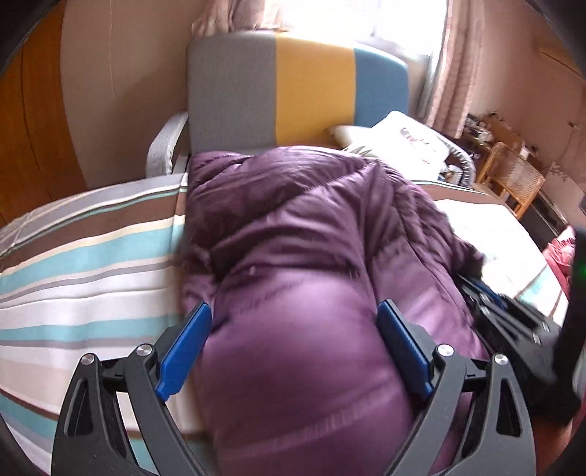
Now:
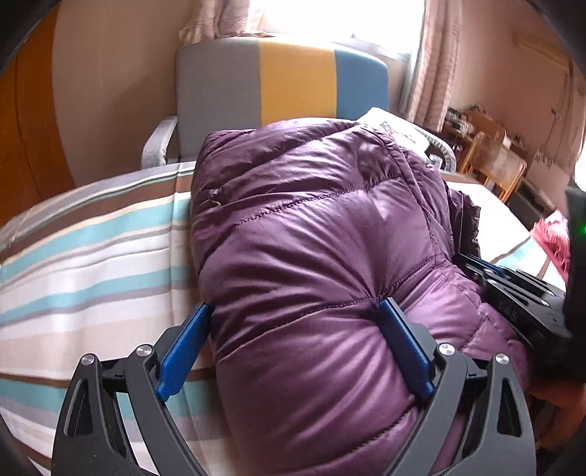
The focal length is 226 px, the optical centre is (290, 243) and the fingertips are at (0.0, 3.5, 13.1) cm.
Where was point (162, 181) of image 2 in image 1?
[163, 196]
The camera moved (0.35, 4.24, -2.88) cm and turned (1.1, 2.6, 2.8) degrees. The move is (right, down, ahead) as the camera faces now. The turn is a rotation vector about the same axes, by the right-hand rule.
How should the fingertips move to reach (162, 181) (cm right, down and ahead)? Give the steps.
In image 1: (163, 196)
Lens distortion: too large to triangulate
Depth ≈ 27.7 cm
Right of the camera ≈ -18.4 cm
Down from the camera ≈ -9.0 cm
Offset = (right, down, depth) - fingertips = (-18.4, -9.0, 27.7) - (0.0, 3.5, 13.1) = (-18.4, -12.5, 14.6) cm
If I closed now, would that point be between the fingertips? no
